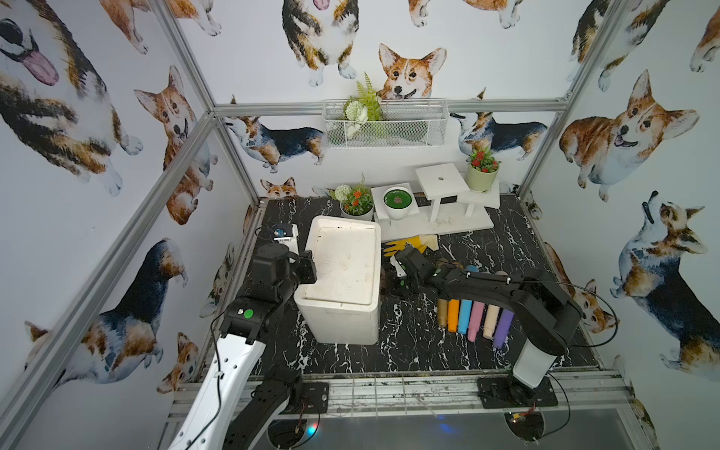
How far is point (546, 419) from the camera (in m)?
0.723
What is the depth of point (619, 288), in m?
0.790
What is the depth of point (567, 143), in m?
0.988
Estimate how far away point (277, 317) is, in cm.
49.5
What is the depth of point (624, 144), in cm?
77.2
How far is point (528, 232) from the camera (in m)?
1.121
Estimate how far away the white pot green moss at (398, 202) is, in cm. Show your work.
Physical size: about 11.9 cm
Opposite edges: (398, 185), (398, 220)
Size in pixels = 220 - 185 = 35 px
Focal length: about 280 px
Distance = focal length * physical size / size in pixels = 280 * 11.9 / 35 = 95.2 cm
